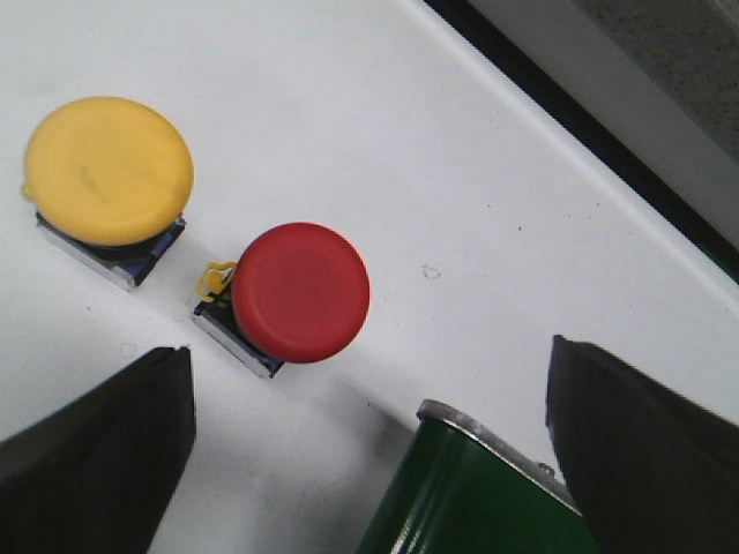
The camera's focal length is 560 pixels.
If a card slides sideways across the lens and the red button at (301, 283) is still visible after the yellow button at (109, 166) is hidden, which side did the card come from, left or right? Left.
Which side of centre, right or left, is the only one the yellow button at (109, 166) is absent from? Right.
